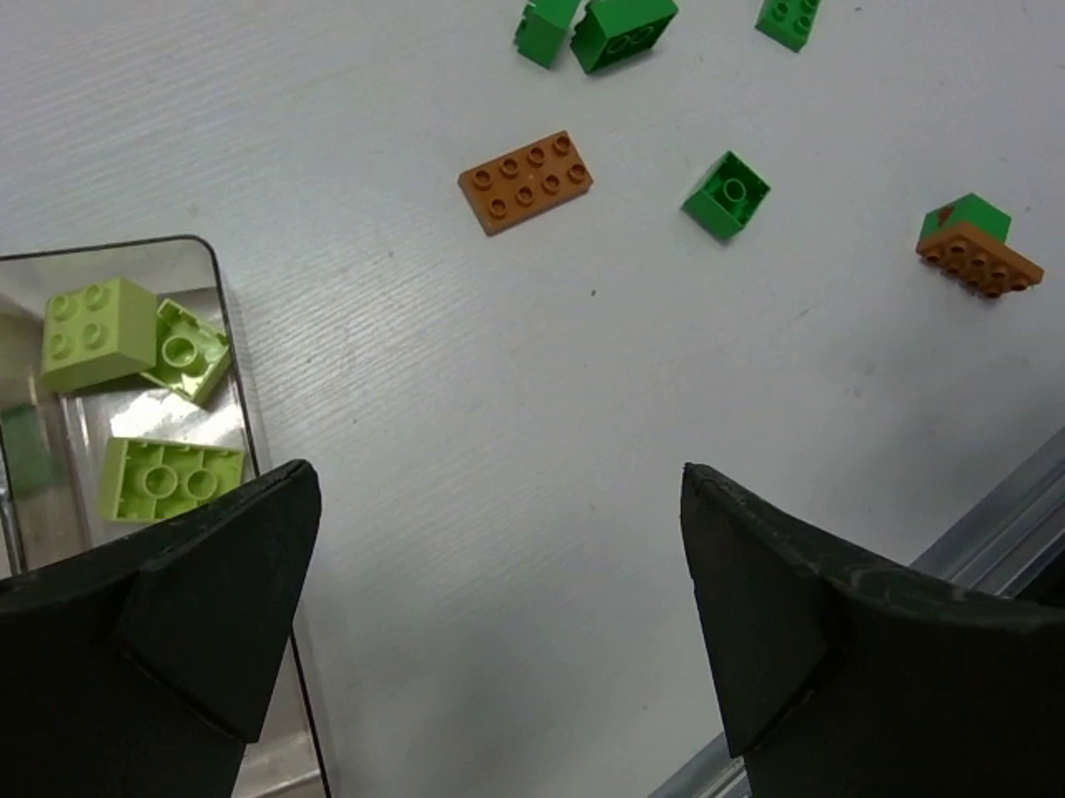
1. Suppose the picture is reflected across a vertical line. Would the dark green lego seen at (729, 195) then sit to the right or left of the orange lego seen at (541, 175)?
A) right
B) left
B) left
2. If the dark green lego seen at (729, 195) and the orange lego seen at (541, 175) traded places in a tray, with the dark green lego seen at (729, 195) moving to where the orange lego seen at (541, 175) is, which way in the image would the dark green lego seen at (729, 195) move, left or right?
A) left
B) right
A) left
